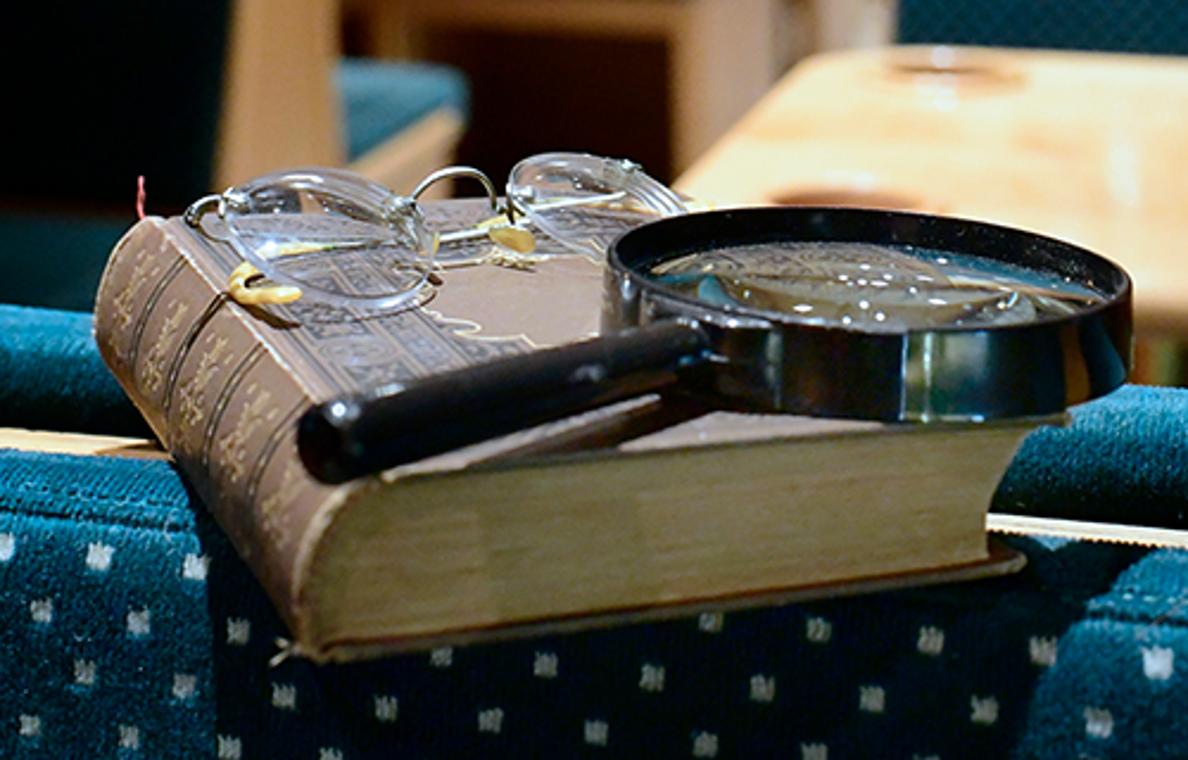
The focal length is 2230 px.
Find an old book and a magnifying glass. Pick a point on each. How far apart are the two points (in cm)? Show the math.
Old book: pixel (523, 488), depth ≈ 41.7 cm
Magnifying glass: pixel (782, 331), depth ≈ 42.4 cm
Gap across the image ≈ 5.7 cm
Depth gap = 42.4 − 41.7 = 0.7 cm
Distance = √(gap across the image² + depth gap²) = √(5.7² + 0.7²) = 5.7 cm
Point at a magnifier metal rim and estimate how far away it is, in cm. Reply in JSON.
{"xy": [885, 355], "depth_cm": 42.0}
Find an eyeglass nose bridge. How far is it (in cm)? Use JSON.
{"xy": [469, 174], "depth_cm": 56.7}
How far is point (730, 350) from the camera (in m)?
0.43
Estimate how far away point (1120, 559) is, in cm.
44.7
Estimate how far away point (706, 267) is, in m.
0.48
